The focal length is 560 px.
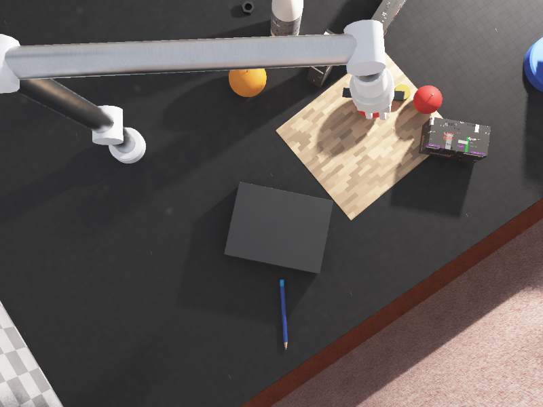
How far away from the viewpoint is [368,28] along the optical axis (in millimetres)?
768

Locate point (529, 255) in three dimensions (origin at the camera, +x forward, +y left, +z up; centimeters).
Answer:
(156.3, -72.4, -14.6)

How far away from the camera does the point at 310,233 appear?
1.151 m

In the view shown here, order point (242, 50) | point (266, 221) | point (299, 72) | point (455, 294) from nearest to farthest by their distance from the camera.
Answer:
point (242, 50) → point (266, 221) → point (299, 72) → point (455, 294)

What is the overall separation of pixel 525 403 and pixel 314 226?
19.82 inches

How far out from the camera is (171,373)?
1152 mm

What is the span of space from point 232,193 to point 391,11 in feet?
1.671

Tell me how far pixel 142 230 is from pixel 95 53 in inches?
20.94

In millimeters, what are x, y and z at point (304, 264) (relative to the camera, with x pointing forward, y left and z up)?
(1143, -68, -125)

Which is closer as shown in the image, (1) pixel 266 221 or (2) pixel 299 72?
(1) pixel 266 221

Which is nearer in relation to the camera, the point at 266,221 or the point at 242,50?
the point at 242,50

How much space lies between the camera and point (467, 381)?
1.018 m

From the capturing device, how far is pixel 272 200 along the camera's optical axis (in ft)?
3.799

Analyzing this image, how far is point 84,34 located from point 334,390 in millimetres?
1096

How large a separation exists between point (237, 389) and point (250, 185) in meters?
0.423

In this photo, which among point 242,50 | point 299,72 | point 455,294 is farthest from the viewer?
point 455,294

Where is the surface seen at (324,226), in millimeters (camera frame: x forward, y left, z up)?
(1154, -109, -49)

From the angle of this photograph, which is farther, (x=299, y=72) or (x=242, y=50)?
(x=299, y=72)

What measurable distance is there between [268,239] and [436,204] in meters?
0.378

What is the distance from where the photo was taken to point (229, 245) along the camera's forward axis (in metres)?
1.144

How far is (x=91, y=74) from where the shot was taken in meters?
0.737

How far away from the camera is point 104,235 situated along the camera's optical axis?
1185mm

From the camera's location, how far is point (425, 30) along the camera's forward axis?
126.3cm
